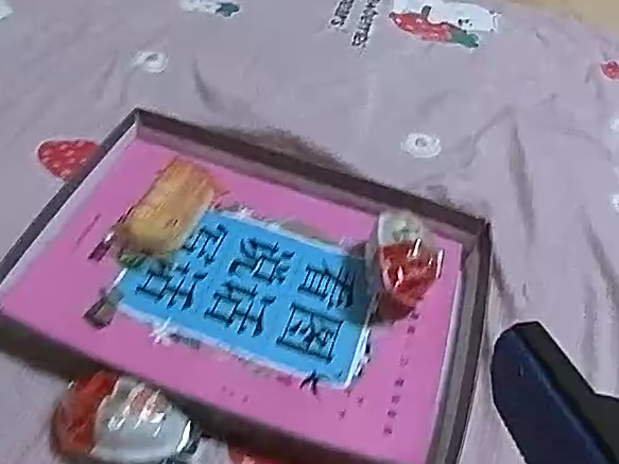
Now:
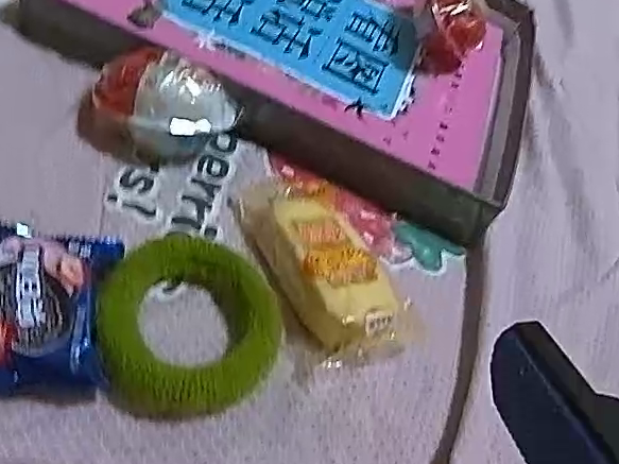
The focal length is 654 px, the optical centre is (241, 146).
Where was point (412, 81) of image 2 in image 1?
[367, 335]
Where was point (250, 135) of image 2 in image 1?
[210, 433]
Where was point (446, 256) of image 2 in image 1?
out of view
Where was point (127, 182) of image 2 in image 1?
out of view
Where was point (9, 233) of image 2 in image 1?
out of view
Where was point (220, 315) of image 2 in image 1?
out of view
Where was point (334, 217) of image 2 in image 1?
out of view
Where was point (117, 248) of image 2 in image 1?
out of view
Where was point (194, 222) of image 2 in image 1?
out of view
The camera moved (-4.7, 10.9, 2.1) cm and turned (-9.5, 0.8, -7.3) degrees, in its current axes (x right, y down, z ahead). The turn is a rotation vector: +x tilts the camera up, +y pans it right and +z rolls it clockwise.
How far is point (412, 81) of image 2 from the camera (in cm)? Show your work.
In image 1: (367, 335)
Lens distortion: too large to triangulate
Depth by eye ≈ 42.3 cm
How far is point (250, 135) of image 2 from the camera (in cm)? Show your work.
In image 1: (210, 433)
Lens distortion: too large to triangulate
Depth by eye ≈ 35.8 cm
